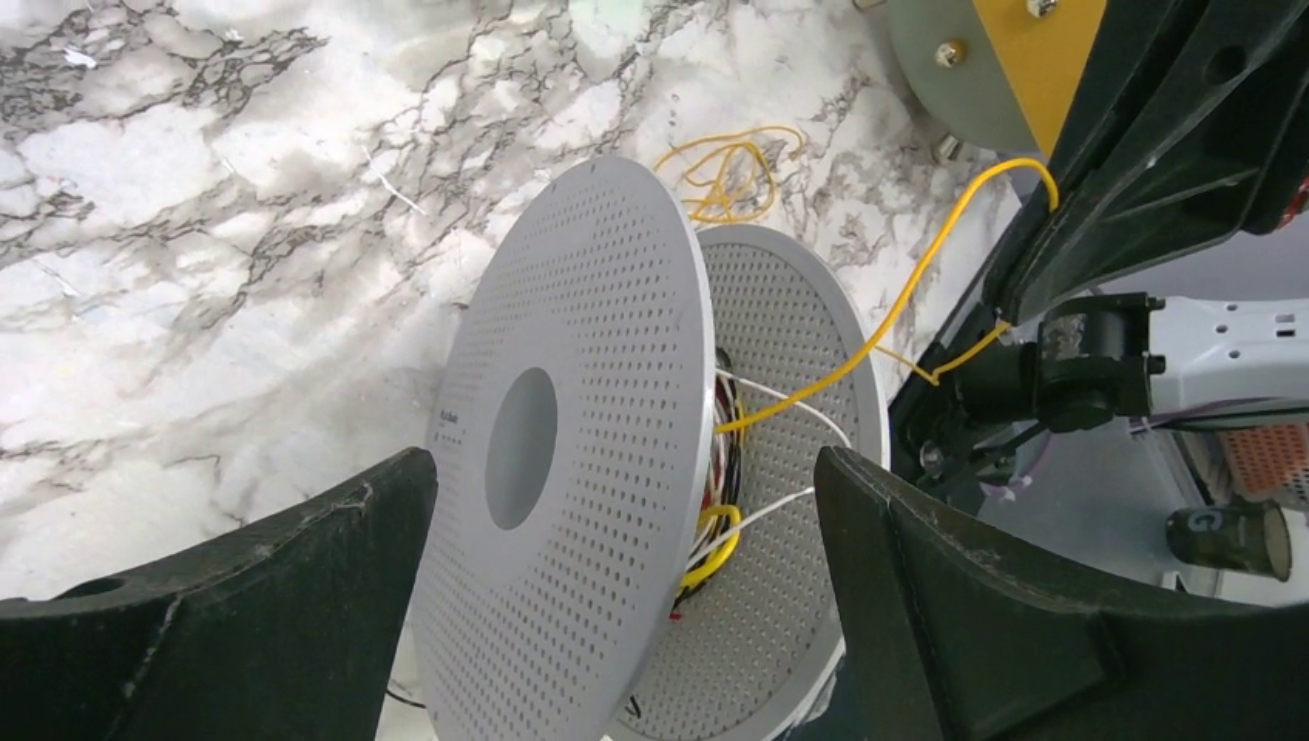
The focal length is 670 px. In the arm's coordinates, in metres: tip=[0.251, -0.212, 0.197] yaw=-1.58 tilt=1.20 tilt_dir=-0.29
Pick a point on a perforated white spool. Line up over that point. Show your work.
Perforated white spool: pixel (542, 595)
Where the gripper would land: (467, 491)
Gap right in the picture ≈ 0.004 m
Gap up in the picture ≈ -0.031 m
Picture right, in the arm's axes = (cos(yaw), sin(yaw)) = (cos(-1.58), sin(-1.58)) = (-0.009, -1.000)
Picture up, in the arm's axes = (-sin(yaw), cos(yaw)) = (1.000, -0.009)
Move = gap right × picture right + gap up × picture up = 0.004 × (-0.009, -1.000) + (-0.031) × (1.000, -0.009) = (-0.031, -0.004) m
Goal = tip + move = (0.251, -0.212) + (-0.031, -0.004) = (0.220, -0.216) m
Length of the move = √((-0.031)² + (-0.004)²) = 0.031 m
Lined up before the move (within 0.02 m)? 0.031 ≥ 0.02, so no
